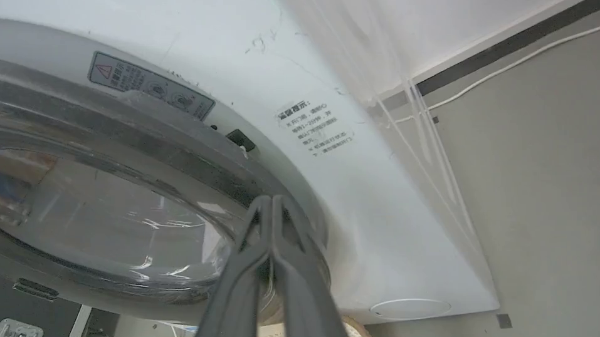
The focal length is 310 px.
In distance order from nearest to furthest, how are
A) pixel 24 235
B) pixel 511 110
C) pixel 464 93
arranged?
pixel 24 235
pixel 511 110
pixel 464 93

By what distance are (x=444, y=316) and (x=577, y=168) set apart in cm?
33.1

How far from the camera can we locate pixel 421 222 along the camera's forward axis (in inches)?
10.81

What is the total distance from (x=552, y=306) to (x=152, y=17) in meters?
0.594

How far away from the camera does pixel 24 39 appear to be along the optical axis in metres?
0.145

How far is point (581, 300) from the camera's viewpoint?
0.439m

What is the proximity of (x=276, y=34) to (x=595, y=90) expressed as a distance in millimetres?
706

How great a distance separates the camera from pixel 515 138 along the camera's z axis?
0.638 meters

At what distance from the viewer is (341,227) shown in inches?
11.32

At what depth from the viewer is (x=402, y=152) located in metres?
0.223

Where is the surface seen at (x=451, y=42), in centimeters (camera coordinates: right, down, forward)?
(33.0, -27.7, 73.2)

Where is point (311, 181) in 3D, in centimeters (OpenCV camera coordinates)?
(0.8, 1.0, 23.9)

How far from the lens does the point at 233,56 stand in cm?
16.3

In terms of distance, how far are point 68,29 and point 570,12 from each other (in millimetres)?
884

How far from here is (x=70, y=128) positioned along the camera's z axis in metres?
0.134

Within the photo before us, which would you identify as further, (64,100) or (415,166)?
(415,166)

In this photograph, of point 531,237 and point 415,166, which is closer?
point 415,166

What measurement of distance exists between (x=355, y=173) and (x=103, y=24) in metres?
0.178

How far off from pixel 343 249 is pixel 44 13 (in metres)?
0.296

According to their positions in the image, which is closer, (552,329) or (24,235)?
(24,235)

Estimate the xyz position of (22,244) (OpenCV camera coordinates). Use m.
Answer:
(-0.369, 0.100, 0.359)

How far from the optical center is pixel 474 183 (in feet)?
2.069

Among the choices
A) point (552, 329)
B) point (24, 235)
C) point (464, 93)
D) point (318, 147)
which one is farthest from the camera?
point (464, 93)
